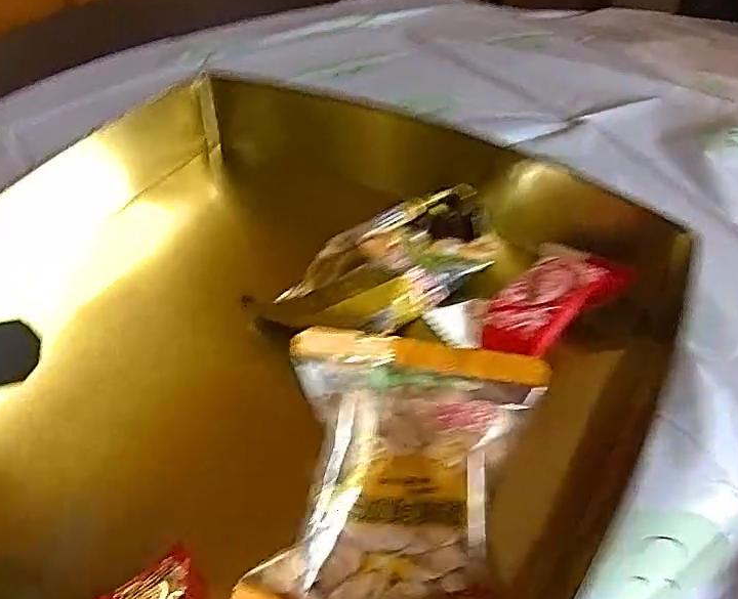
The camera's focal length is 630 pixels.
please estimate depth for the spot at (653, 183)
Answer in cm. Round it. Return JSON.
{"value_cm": 36}
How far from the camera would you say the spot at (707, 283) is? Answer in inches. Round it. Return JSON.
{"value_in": 12}
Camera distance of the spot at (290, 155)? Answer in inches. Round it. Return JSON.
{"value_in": 14}
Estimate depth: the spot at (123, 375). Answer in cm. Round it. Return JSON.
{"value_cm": 24}
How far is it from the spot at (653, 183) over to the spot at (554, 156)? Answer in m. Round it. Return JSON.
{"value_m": 0.06}
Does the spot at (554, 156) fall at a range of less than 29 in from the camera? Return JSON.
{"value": true}
